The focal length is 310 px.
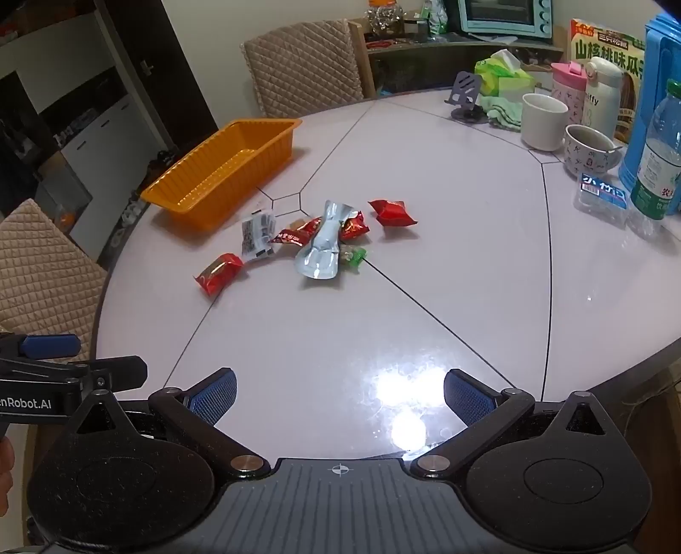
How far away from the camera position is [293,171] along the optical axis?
1.726 ft

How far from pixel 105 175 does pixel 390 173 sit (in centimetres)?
253.6

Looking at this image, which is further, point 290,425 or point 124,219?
point 124,219

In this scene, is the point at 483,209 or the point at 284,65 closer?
the point at 483,209

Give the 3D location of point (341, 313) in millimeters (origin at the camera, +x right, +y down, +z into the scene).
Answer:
(2, 20, 332)

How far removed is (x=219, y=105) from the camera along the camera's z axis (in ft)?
4.295

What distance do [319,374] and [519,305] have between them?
0.699 feet

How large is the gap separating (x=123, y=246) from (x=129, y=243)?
21mm

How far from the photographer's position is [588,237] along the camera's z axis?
0.312 m

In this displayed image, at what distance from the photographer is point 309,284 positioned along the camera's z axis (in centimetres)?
36.6

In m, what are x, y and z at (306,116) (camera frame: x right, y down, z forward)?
(-0.080, -0.424, 0.677)

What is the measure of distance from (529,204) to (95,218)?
2.566 m

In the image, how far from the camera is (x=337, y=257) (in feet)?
1.150

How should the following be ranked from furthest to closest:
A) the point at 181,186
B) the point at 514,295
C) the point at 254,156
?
1. the point at 181,186
2. the point at 254,156
3. the point at 514,295

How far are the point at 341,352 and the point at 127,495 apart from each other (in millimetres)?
274

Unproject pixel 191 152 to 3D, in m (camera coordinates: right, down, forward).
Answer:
(-0.302, -0.290, 0.554)

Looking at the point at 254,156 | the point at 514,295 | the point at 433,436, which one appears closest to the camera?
the point at 433,436

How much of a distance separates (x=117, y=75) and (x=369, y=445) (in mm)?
3487

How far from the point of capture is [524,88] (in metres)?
0.496

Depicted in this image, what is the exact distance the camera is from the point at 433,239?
364mm

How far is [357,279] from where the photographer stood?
0.354 meters

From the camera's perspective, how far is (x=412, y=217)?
39.4 centimetres

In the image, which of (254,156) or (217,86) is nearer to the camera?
(254,156)
